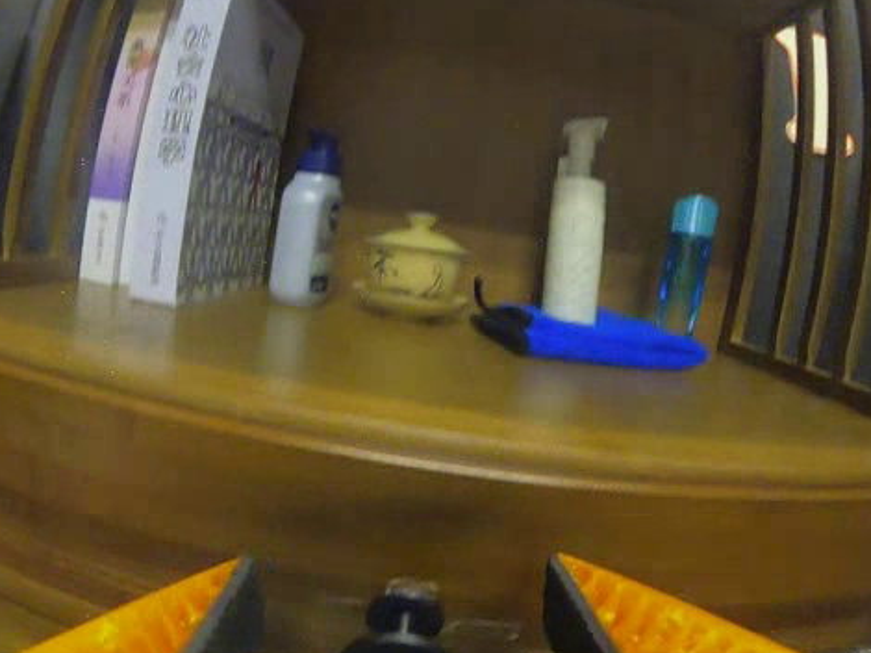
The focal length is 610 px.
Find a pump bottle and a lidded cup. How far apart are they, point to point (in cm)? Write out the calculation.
Pump bottle: pixel (573, 227), depth ≈ 43.8 cm
Lidded cup: pixel (414, 264), depth ≈ 41.1 cm
Gap across the image ≈ 12.6 cm
Depth gap = 43.8 - 41.1 = 2.7 cm
Total distance = √(gap across the image² + depth gap²) = √(12.6² + 2.7²) = 12.9 cm
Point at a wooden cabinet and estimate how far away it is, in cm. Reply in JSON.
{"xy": [423, 440], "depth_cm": 19.5}
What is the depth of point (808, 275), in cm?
38.8
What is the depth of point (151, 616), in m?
0.109
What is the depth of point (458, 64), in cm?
50.5
